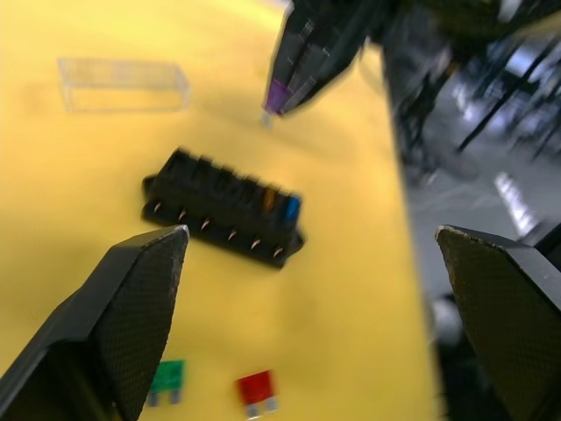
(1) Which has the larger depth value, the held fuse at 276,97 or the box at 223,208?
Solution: box
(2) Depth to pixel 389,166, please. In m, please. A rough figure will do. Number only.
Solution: 0.34
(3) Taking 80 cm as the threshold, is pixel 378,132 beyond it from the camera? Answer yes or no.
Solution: no
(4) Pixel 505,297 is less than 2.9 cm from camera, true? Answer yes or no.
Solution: no
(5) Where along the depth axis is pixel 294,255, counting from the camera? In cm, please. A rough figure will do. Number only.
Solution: 23
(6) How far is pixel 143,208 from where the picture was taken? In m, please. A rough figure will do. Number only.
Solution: 0.22
